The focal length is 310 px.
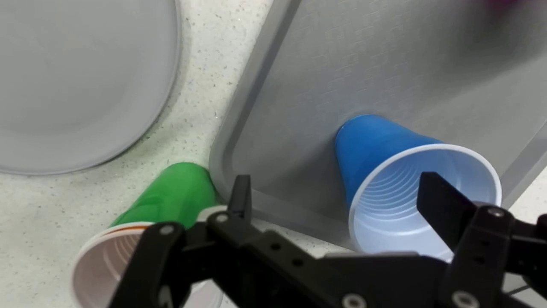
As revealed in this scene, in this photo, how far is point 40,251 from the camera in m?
0.332

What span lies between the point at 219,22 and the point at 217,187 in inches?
5.75

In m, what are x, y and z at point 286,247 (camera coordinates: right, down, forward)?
(0.003, 0.027, 0.092)

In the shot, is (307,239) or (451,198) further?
(307,239)

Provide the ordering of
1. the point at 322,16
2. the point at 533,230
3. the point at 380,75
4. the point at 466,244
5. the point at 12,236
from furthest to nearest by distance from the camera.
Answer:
the point at 12,236
the point at 380,75
the point at 322,16
the point at 533,230
the point at 466,244

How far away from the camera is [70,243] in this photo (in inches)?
12.99

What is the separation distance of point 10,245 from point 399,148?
0.388 metres

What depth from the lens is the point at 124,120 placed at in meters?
0.268

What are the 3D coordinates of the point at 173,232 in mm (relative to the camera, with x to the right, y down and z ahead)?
(-34, 26, 106)

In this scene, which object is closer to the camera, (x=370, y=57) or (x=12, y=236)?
(x=370, y=57)

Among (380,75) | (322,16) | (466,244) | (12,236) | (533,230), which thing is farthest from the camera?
(12,236)

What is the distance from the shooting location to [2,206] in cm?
30.6

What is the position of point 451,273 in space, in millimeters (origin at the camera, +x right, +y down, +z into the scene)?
(44, 30, 78)

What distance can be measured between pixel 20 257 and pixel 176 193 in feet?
0.772

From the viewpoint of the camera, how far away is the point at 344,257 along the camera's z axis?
0.097 m

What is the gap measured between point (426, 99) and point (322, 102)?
9.8 centimetres

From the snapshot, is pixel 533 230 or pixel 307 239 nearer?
pixel 533 230

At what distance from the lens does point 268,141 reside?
0.984 feet

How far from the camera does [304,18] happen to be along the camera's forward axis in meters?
0.255

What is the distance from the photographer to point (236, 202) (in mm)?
129

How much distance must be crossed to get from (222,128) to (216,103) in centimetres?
2.2

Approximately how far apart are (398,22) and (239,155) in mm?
182

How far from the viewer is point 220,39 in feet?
0.845
